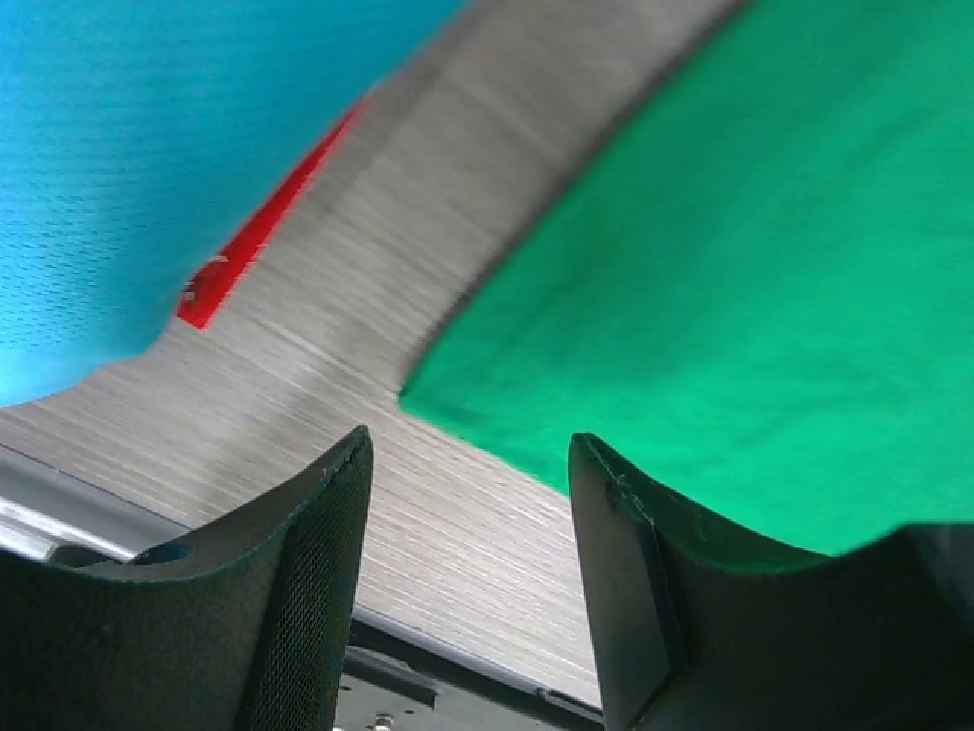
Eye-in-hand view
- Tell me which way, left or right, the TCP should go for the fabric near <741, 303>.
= right
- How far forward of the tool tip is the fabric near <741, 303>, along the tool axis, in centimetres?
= 2.1
